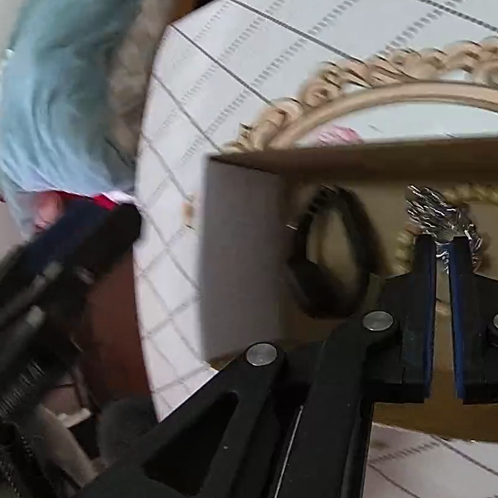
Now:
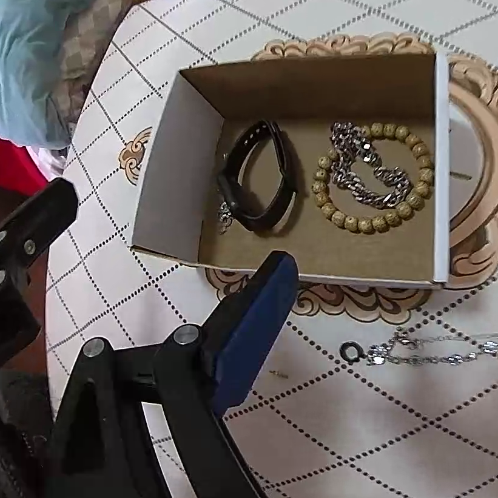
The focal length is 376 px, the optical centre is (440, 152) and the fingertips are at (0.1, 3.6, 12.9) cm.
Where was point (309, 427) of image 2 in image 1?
[406, 484]
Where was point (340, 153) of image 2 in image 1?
[423, 228]
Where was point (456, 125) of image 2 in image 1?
out of view
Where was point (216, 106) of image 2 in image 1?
[271, 170]
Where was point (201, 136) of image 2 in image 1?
[259, 212]
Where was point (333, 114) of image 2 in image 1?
[409, 172]
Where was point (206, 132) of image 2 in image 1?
[265, 206]
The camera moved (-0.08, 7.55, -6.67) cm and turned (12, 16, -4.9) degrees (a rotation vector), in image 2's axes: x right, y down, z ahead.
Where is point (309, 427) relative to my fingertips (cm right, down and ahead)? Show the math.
In image 1: (406, 484)
Lens distortion: too large to triangulate
Depth by eye ≈ 17.8 cm
Right of the camera ≈ -8.3 cm
Down from the camera ≈ 17.3 cm
Offset = (right, down, depth) - fingertips = (-8.3, 17.3, 17.8) - (0.1, 3.6, 12.9) = (-8.4, 13.7, 4.9) cm
Between the fingers? no
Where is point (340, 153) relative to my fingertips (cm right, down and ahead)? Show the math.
In image 1: (423, 228)
Lens distortion: small
Without the rotation = (423, 228) rotated by (-12, -16, 4.9) degrees = (297, 316)
Parallax in y = 316 - 153 = 163 px
Pixels from centre = 316 - 152 = 164 px
Depth = (focal length * move down - pixels from centre * move ahead) / parallax = (376 * 7.55 - 164 * (-6.67)) / 163 = (2838.8 - (-1093.88)) / 163 = 3932.68 / 163 = 24.1 cm
Right of the camera ≈ -6.6 cm
Down from the camera ≈ 0.1 cm
Offset = (right, down, depth) - fingertips = (-6.6, 0.1, 24.1) - (0.1, 3.6, 12.9) = (-6.7, -3.5, 11.2) cm
Between the fingers? no
